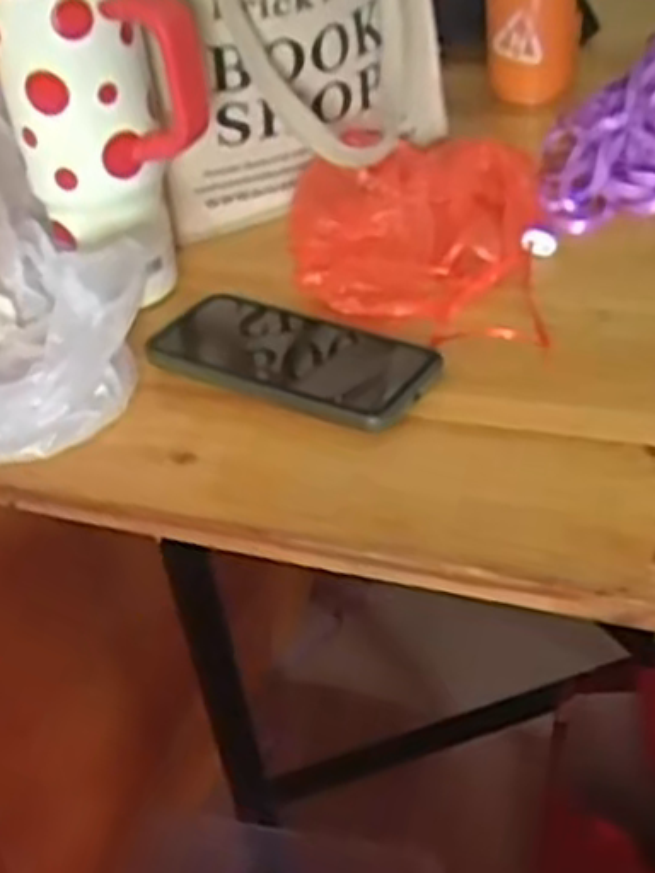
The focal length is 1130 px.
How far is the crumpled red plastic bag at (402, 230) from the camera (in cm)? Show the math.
Opposite edges: (288, 220), (539, 218)
Physical size ≈ 15.9 cm
Size in the image = √((539 - 288)² + (220 - 218)²) = 251 px
Depth = focal length · physical size / size in the image = 1130 · 15.9 / 251 = 71.6 cm
